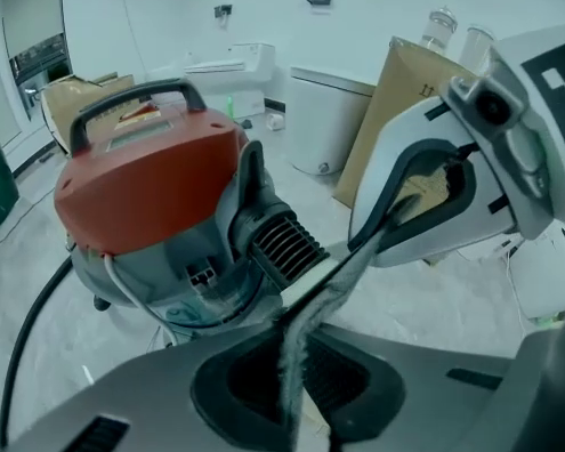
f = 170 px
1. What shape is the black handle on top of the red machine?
A wide, flat-topped arch
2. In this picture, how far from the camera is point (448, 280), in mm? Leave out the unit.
556
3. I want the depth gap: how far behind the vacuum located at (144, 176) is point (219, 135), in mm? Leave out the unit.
27
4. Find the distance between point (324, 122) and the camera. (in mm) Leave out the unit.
644
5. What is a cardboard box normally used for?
It is used for packing, storing or shipping things.
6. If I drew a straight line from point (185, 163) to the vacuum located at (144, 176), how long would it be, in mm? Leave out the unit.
27
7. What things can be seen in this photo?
A red and grey vacuum cleaner, cardboard boxes, a white bin-like container, clear containers, a dark hose or cable on the floor, and parts of a robot or gripper.
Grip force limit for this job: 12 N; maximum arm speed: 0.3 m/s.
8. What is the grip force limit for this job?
12 N
